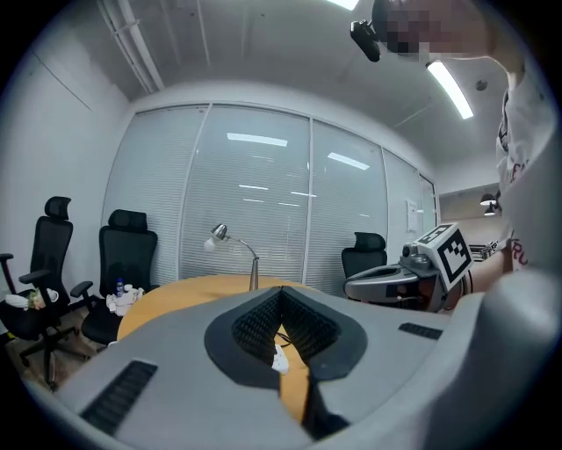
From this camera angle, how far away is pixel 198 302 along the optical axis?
508mm

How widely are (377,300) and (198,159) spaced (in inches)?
55.38

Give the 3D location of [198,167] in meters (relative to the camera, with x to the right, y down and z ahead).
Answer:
(-0.721, -0.489, 1.016)

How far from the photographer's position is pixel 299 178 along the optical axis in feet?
3.879

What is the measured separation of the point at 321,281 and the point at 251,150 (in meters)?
1.390

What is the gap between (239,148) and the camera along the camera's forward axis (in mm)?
1094

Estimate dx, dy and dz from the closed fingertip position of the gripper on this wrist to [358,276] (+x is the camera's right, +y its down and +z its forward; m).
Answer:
(0.113, 0.030, 0.069)

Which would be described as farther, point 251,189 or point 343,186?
point 343,186

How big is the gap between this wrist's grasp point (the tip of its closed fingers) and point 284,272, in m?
1.069

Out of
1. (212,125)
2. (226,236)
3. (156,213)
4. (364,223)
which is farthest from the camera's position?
(364,223)

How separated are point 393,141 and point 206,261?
302.3cm

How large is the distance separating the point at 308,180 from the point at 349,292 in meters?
1.162

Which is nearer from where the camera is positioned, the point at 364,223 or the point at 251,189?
the point at 251,189

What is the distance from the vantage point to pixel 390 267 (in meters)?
0.173

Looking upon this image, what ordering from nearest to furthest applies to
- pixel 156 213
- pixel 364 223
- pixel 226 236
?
1. pixel 226 236
2. pixel 156 213
3. pixel 364 223

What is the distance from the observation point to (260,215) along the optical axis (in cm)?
109.9

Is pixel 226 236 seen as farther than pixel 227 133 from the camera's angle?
No

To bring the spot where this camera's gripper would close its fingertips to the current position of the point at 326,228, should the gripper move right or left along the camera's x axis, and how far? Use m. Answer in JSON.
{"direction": "right", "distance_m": 0.423}

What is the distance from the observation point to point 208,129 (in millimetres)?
1045

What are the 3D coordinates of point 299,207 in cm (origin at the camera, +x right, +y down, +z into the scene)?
(17.4, -13.2, 116.7)

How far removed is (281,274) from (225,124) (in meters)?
1.530

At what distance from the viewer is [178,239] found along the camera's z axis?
951mm

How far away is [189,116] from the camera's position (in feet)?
3.321

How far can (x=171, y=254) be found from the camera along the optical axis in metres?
0.943

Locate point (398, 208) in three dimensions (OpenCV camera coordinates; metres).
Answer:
(1.605, -0.189, 1.451)

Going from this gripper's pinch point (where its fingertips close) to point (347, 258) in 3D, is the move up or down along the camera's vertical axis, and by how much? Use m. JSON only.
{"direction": "down", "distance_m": 0.248}

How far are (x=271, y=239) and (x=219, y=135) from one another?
3.598ft
